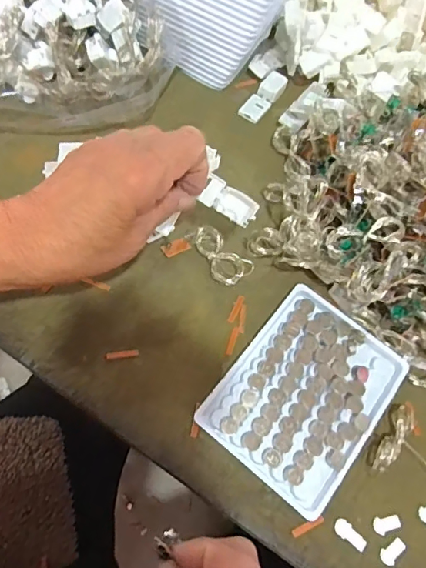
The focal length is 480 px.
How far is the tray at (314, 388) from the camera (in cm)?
32.0
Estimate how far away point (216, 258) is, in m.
0.355
